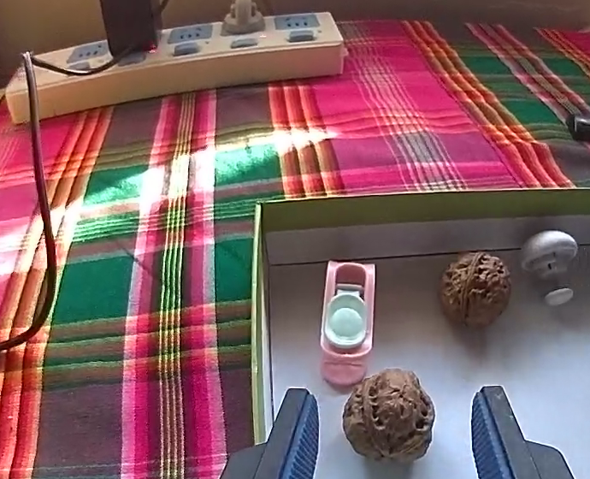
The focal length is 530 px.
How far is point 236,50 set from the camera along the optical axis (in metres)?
0.35

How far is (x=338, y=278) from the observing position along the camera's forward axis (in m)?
0.20

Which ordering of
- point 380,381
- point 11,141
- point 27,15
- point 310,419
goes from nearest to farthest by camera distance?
point 310,419 → point 380,381 → point 11,141 → point 27,15

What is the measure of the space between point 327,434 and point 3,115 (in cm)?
36.1

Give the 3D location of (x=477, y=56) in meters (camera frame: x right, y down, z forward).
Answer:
(0.147, -0.156, 0.405)

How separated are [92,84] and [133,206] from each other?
137 millimetres

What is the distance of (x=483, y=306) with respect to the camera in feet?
0.60

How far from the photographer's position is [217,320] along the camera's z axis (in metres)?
0.21

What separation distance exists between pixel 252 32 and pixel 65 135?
0.506 feet

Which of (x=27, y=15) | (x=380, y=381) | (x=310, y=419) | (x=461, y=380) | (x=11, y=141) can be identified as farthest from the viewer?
(x=27, y=15)

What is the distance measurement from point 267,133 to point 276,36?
0.10m

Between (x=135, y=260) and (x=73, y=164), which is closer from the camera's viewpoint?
(x=135, y=260)

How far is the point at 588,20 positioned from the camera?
1.609 ft

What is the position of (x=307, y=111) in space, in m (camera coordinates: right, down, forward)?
(0.006, -0.082, 0.332)

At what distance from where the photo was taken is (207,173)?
285 mm

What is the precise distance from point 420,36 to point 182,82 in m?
0.21

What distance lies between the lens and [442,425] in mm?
168

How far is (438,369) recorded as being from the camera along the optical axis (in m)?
0.18

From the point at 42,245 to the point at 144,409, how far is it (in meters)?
0.12

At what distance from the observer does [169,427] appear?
17.7cm

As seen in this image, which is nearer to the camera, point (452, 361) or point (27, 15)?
point (452, 361)

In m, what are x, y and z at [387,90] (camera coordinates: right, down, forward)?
(0.062, -0.104, 0.353)

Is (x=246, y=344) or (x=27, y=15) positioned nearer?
(x=246, y=344)
